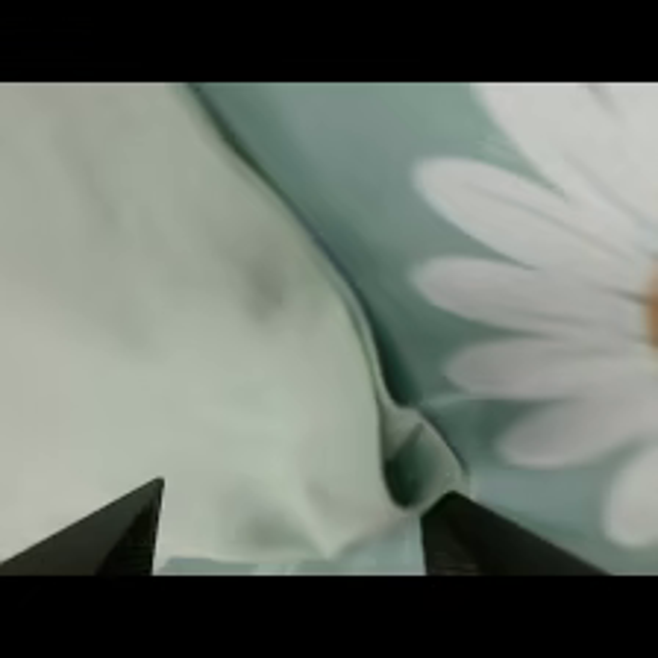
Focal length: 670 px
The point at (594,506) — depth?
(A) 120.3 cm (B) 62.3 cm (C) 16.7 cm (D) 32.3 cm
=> C
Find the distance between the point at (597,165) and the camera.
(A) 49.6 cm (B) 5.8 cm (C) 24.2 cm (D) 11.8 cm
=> D
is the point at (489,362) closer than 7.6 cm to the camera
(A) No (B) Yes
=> A
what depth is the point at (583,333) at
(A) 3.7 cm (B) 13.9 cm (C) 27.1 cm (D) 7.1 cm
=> B
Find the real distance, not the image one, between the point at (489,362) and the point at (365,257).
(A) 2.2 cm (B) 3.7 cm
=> B
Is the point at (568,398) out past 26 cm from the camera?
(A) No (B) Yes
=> A
